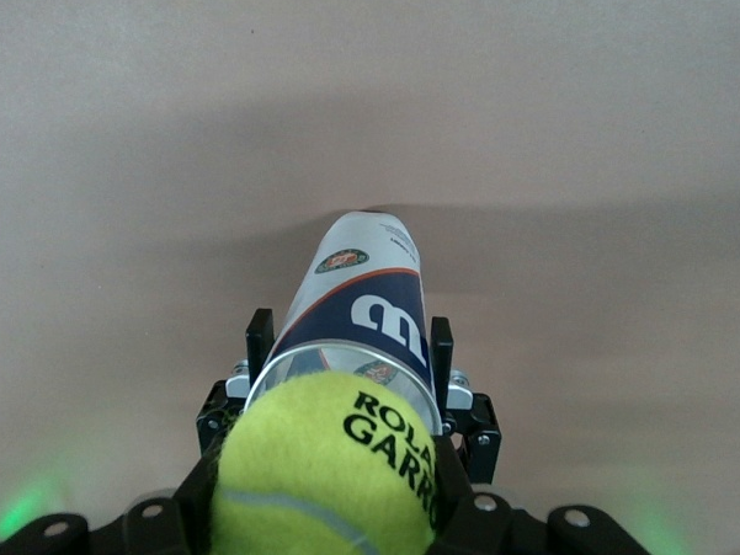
1. What's the distance to the spot at pixel column 736, row 293 from the camera position?
0.350 m or so.
2. Report the point-to-point distance between the spot at pixel column 592, row 32 and the spot at pixel column 729, row 345.
~0.260 m
3. How far is the spot at pixel column 301, row 7 from where the picture was taken?
About 0.304 m from the camera.
4. Tell me which of the spot at pixel column 729, row 345 and the spot at pixel column 592, row 32 sits nearer to the lens.
The nearer one is the spot at pixel column 592, row 32.
